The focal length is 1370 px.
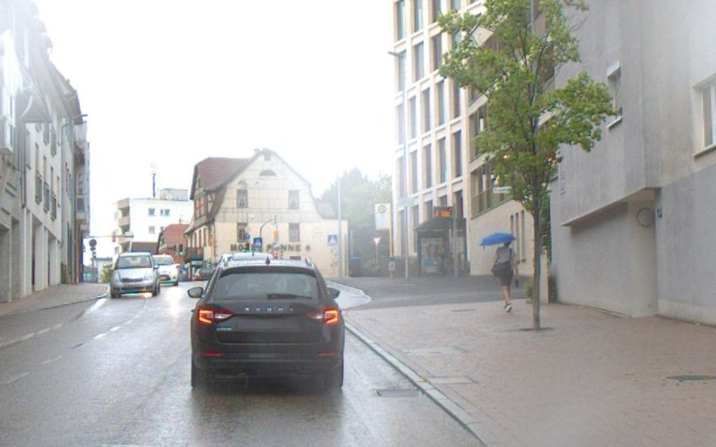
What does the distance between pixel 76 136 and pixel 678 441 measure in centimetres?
7060

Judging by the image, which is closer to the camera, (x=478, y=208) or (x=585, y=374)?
(x=585, y=374)

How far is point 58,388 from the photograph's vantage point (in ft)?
53.3

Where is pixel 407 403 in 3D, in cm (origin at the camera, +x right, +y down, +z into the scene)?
(51, 180, 1435)

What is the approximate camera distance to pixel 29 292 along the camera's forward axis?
167ft

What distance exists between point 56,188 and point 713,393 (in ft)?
164

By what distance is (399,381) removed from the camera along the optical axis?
17.0 metres

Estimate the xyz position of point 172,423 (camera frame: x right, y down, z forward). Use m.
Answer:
(-1.69, 1.75, 12.43)

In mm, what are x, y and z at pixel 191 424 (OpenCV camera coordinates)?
(-1522, 1747, 12409)

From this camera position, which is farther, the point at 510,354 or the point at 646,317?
the point at 646,317

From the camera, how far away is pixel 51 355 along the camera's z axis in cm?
2146

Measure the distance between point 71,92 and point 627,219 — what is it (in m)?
42.9

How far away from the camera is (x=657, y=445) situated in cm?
1128

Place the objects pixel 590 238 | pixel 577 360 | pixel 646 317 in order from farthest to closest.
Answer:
pixel 590 238
pixel 646 317
pixel 577 360

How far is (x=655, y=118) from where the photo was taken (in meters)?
26.8

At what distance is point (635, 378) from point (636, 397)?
1950mm

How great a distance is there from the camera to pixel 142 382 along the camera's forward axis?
55.1 ft

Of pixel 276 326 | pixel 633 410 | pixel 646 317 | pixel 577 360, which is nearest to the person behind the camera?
pixel 633 410

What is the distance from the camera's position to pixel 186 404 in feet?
46.4

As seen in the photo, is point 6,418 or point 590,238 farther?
point 590,238

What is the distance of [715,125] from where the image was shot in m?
24.3

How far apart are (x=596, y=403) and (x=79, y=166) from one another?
67962mm

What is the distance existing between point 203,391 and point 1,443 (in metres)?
3.76
